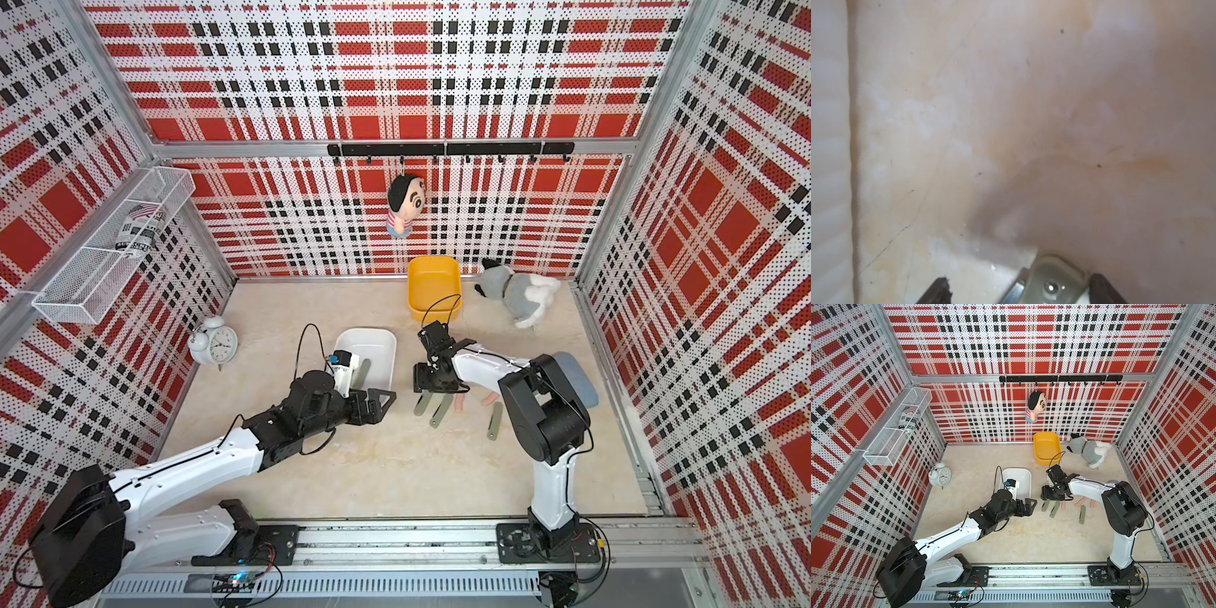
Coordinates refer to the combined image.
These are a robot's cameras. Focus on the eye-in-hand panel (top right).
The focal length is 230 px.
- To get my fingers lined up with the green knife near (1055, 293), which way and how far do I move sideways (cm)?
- 1.7 cm right, more or less.
